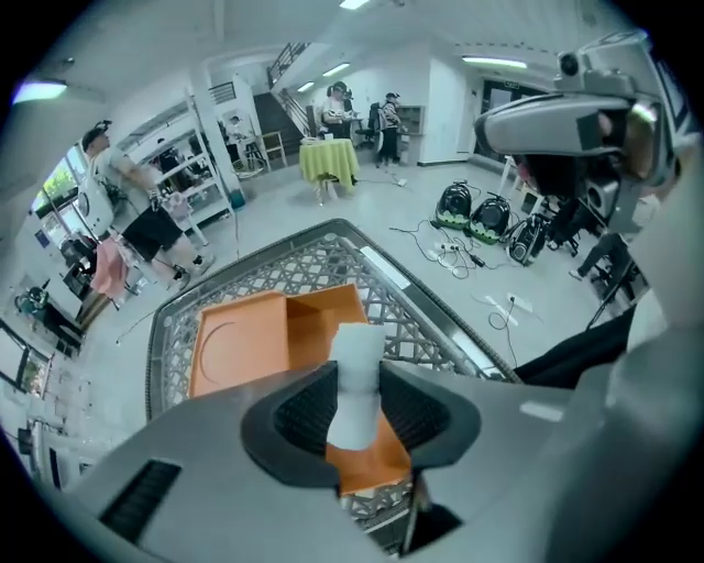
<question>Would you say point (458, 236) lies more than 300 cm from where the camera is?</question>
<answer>No</answer>
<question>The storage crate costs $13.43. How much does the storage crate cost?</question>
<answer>The storage crate costs $13.43.</answer>
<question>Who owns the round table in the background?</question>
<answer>The photo doesn't show who owns the table, so I can't tell.</answer>
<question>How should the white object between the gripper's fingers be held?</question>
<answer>Gently, without squeezing hard</answer>
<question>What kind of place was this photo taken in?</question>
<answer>A large indoor workspace</answer>
